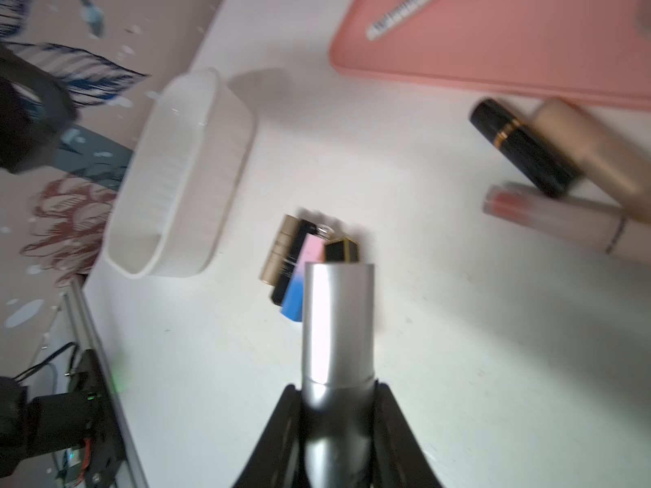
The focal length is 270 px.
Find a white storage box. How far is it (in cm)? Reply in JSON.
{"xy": [192, 114], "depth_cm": 41.0}
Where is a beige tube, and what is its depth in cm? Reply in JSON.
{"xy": [634, 181], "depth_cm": 14.1}
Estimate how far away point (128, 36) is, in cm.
50.1
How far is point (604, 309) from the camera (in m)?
0.146
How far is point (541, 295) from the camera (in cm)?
16.2
